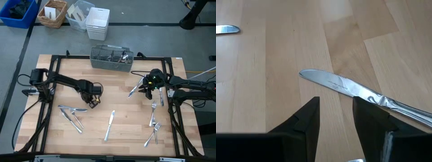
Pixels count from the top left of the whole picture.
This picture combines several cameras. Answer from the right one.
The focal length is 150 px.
Query: how far is the table knife located at (359, 92) off the gripper centerline, left or right?
a) right: 3.0 cm b) left: 3.0 cm
Result: a
Query: Compute the depth of the table knife located at (359, 92) in camera coordinates.
a) 16.3 cm b) 37.1 cm c) 24.6 cm d) 10.8 cm
Result: a
